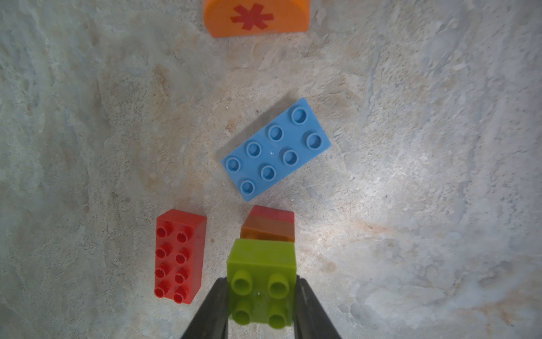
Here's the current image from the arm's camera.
I want to know how far the orange half-round at (256,17) is from the camera.
It's about 4.0 inches away.

Find the depth of the lime green square brick at (261,257).
About 3.4 inches from the camera.

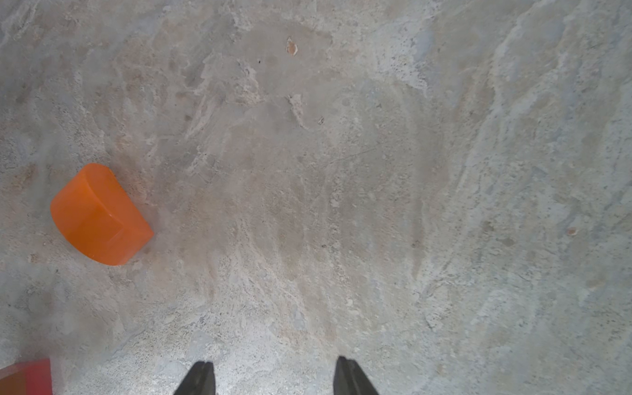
I want to know how far the orange half-round lego at (101,213) is from the camera.
It's about 6.9 inches away.

Find the depth of the point at (631,131).
About 8.2 inches from the camera.

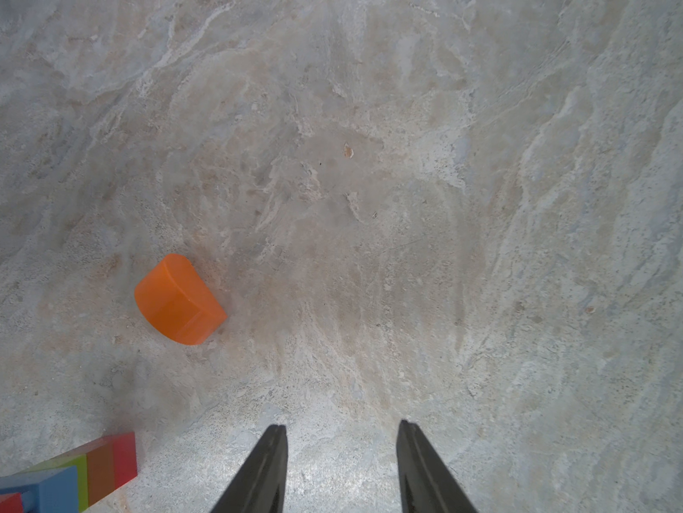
I want to know how far the orange half-round dome at (179,300) is from the camera.
It's about 7.8 inches away.

Find the depth of the point at (472,174).
About 8.6 inches from the camera.

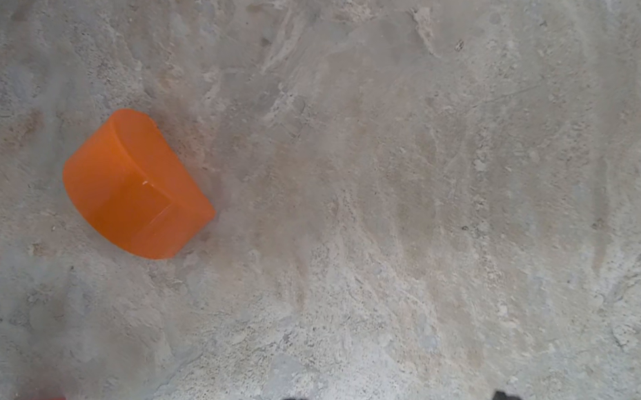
I want to know how far the dome at (135,187) is from the camera.
It's about 8.4 inches away.

Find the depth of the point at (268,36).
About 9.2 inches from the camera.

